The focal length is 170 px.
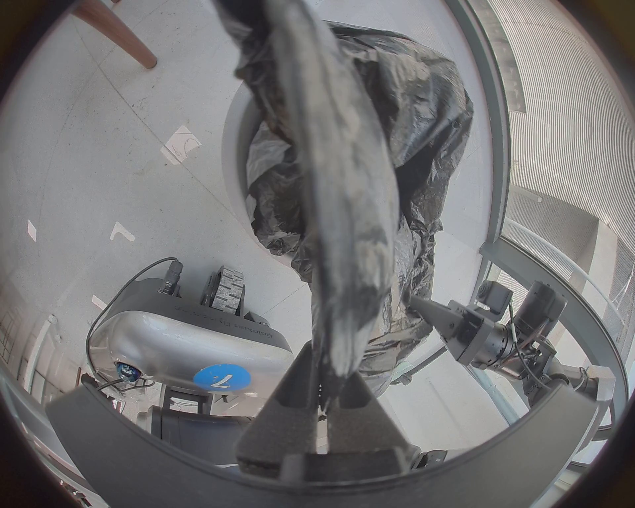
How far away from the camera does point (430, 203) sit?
151mm

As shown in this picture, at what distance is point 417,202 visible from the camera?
15.6 cm

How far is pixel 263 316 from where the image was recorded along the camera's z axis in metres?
0.53
